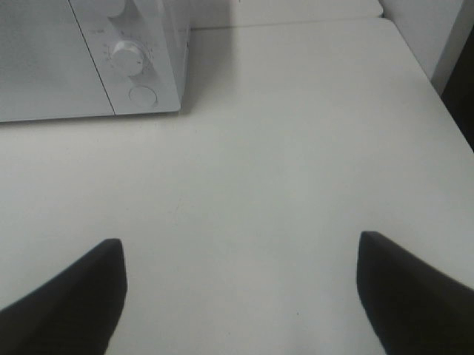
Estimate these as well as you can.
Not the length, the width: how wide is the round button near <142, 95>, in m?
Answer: About 0.035 m across.
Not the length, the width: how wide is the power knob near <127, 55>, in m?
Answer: About 0.039 m across.
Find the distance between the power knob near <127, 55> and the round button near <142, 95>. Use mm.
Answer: Approximately 73 mm.
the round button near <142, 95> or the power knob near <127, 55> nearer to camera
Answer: The power knob is nearer the lens.
